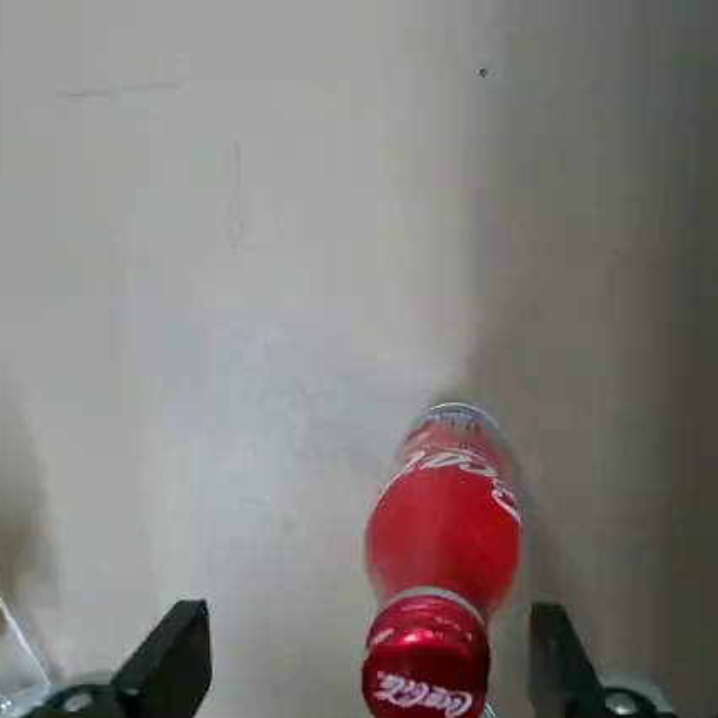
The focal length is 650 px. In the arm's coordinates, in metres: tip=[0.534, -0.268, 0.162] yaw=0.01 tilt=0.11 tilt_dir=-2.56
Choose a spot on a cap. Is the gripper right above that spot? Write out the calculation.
Cap: pixel (425, 675)
Where the gripper would land: (372, 623)
Gap right in the picture ≈ 0.014 m
Gap up in the picture ≈ -0.002 m
Picture right, in the arm's axes = (cos(yaw), sin(yaw)) = (cos(0.01), sin(0.01)) = (1.000, 0.010)
Picture up, in the arm's axes = (-sin(yaw), cos(yaw)) = (-0.010, 1.000)
Move = gap right · picture right + gap up · picture up = 0.014 · (1.000, 0.010) + (-0.002) · (-0.010, 1.000) = (0.014, -0.002) m
New position = tip + move = (0.534, -0.268) + (0.014, -0.002) = (0.548, -0.270) m
Distance to move = √(0.014² + (-0.002)²) = 0.014 m
Lined up (within 0.02 m)? 0.014 < 0.02, so yes
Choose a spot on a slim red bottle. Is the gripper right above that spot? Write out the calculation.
Slim red bottle: pixel (443, 527)
Where the gripper would land: (372, 623)
Gap right in the picture ≈ 0.016 m
Gap up in the picture ≈ 0.014 m
Picture right, in the arm's axes = (cos(yaw), sin(yaw)) = (cos(0.01), sin(0.01)) = (1.000, 0.010)
Picture up, in the arm's axes = (-sin(yaw), cos(yaw)) = (-0.010, 1.000)
Move = gap right · picture right + gap up · picture up = 0.016 · (1.000, 0.010) + 0.014 · (-0.010, 1.000) = (0.016, 0.014) m
New position = tip + move = (0.534, -0.268) + (0.016, 0.014) = (0.550, -0.254) m
Distance to move = √(0.016² + 0.014²) = 0.021 m
Lined up (within 0.02 m)? 0.021 ≥ 0.02, so no
